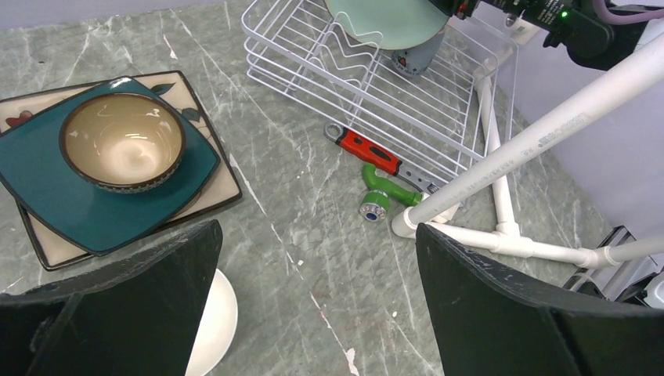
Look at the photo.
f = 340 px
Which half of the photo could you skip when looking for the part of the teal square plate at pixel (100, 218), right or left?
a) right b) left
a
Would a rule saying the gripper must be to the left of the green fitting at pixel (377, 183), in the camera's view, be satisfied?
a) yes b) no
a
